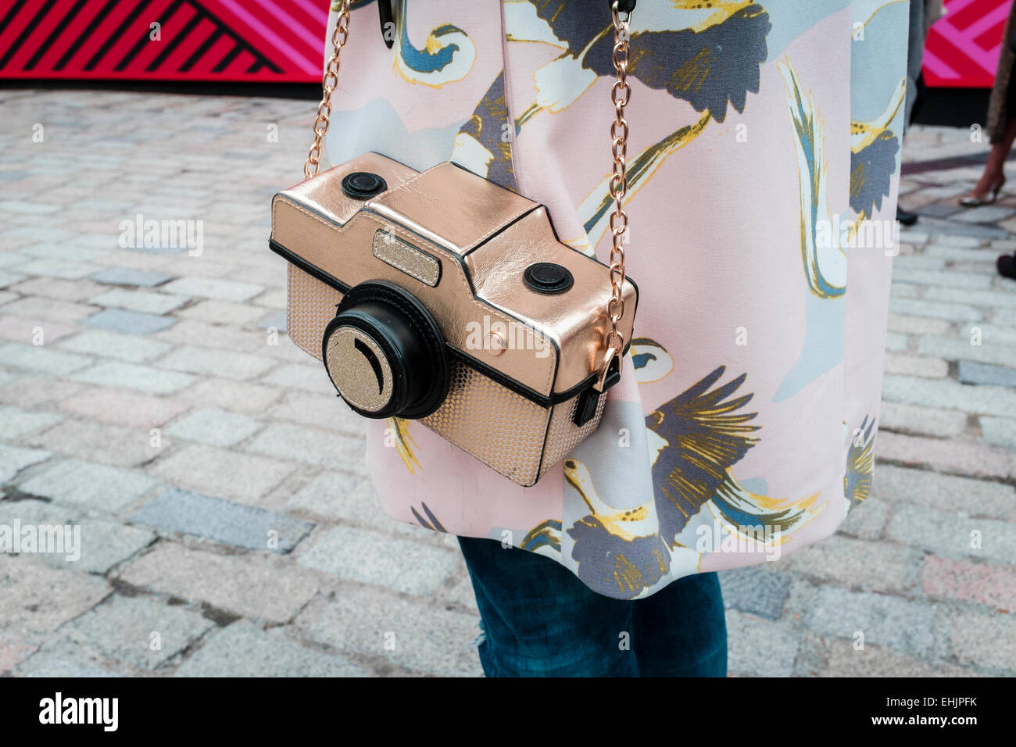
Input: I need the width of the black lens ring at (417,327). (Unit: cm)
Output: 7.3 cm or so.
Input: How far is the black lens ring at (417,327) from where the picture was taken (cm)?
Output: It's roughly 66.3 cm from the lens.
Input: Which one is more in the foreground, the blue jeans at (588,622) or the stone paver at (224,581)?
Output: The blue jeans.
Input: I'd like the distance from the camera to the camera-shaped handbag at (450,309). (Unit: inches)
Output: Close to 26.0 in.
